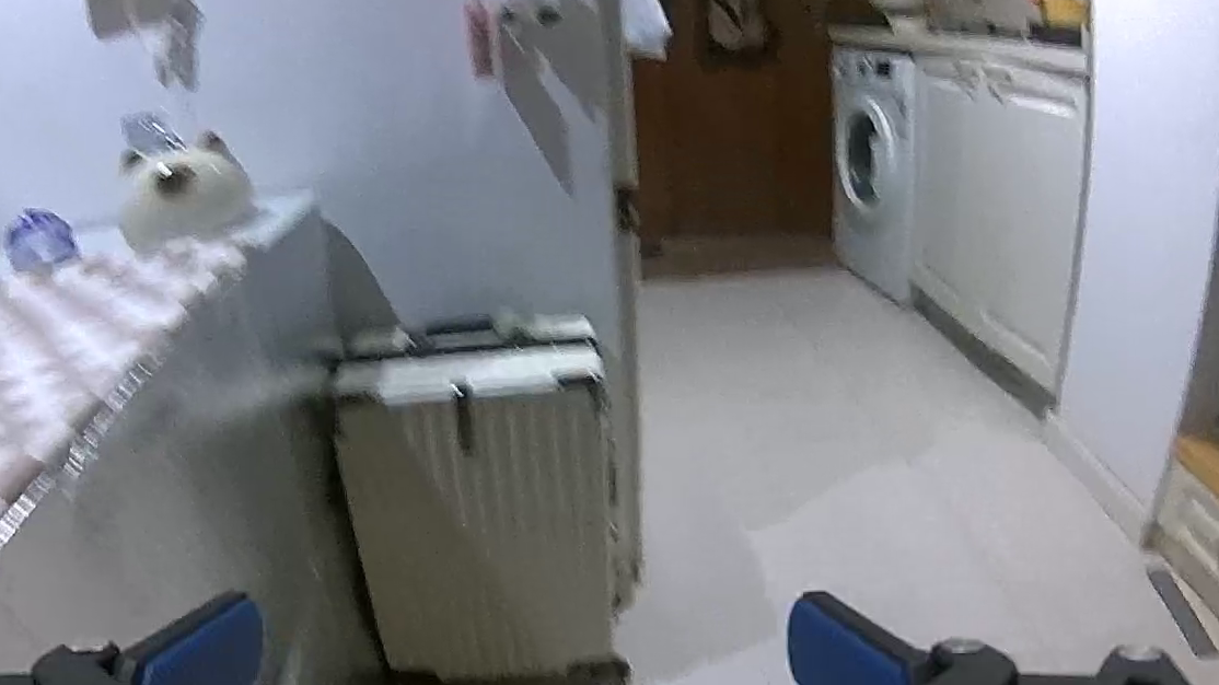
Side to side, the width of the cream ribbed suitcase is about 0.34 meters.
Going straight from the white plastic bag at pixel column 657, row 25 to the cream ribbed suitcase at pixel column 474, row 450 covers 1.96 meters.
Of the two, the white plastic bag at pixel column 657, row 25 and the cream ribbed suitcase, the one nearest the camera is the cream ribbed suitcase.
